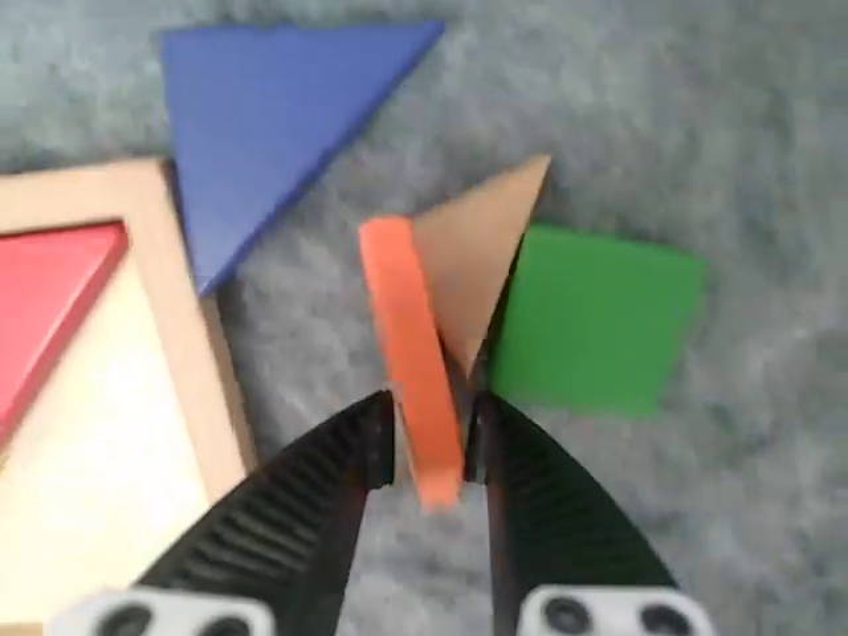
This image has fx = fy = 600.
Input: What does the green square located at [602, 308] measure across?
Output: 34 millimeters.
